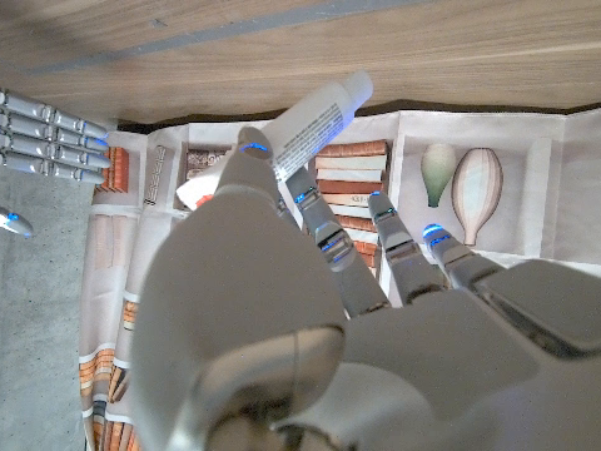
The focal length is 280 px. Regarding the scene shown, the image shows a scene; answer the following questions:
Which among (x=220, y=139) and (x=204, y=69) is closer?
(x=204, y=69)

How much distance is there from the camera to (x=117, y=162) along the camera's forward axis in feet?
2.402

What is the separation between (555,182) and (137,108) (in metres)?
0.802

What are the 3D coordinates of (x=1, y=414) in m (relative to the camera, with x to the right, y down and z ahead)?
(-0.803, 0.468, 0.743)

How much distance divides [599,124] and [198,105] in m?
0.635

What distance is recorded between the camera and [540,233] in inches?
14.36

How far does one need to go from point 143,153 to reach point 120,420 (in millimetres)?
624

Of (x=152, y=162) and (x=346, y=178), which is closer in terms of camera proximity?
(x=346, y=178)

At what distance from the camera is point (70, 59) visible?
469mm

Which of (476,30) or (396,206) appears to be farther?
(396,206)

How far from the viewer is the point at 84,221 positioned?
0.865 m

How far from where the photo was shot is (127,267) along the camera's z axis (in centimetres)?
71.6

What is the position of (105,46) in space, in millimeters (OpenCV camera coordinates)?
(-275, -231, 410)

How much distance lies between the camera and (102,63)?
45.9 cm

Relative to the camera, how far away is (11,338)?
0.745 m

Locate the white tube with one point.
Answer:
(321, 119)

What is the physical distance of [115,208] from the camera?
28.47 inches

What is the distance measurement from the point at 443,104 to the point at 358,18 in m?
0.204
